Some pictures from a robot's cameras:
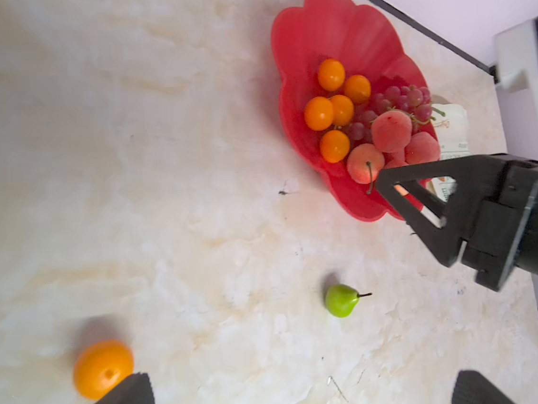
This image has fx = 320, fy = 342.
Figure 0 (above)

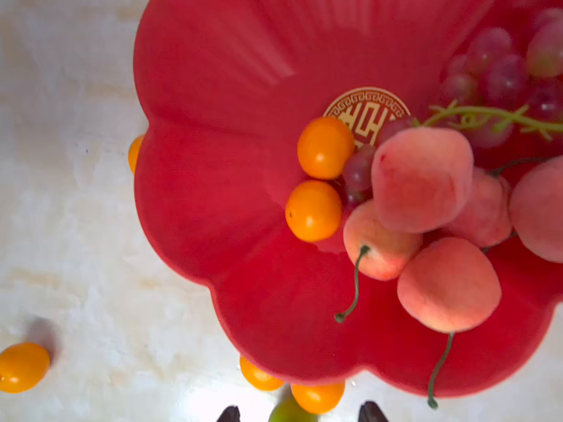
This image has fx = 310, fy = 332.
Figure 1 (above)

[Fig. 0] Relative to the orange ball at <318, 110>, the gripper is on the left.
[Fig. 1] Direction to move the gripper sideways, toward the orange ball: right.
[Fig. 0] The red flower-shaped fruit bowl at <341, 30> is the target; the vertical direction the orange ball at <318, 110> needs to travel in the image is up.
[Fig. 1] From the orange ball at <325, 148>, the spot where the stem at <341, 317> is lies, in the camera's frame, 1 cm right, 8 cm down and 1 cm back.
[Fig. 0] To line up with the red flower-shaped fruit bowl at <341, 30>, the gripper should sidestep right.
